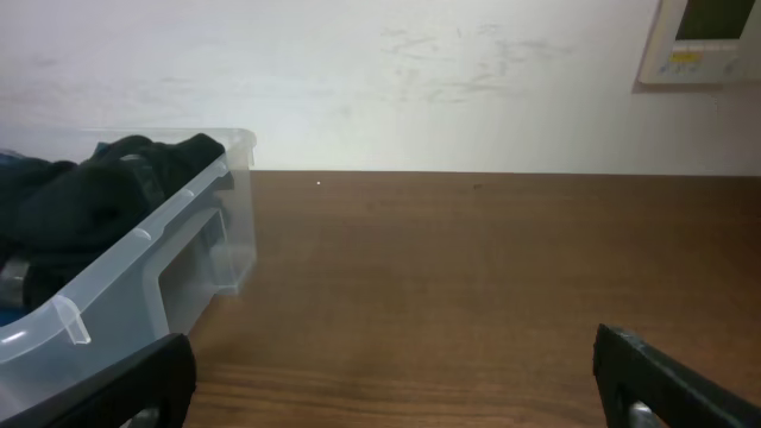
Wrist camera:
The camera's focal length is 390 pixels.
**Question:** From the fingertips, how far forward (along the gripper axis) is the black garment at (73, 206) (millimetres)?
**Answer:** 133 mm from the fingertips.

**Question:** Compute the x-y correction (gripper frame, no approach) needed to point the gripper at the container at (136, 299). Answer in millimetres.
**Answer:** Shift 143 mm to the left and 70 mm down.

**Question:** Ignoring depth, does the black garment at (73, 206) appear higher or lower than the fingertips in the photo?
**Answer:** In the photo, the black garment at (73, 206) appears higher than the fingertips.

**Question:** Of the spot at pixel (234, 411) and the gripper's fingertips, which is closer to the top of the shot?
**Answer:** The gripper's fingertips are closer to the top edge than the spot at pixel (234, 411).

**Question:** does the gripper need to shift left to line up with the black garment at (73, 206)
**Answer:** yes

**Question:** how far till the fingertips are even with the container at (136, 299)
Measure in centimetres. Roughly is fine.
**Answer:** Around 11 cm forward.

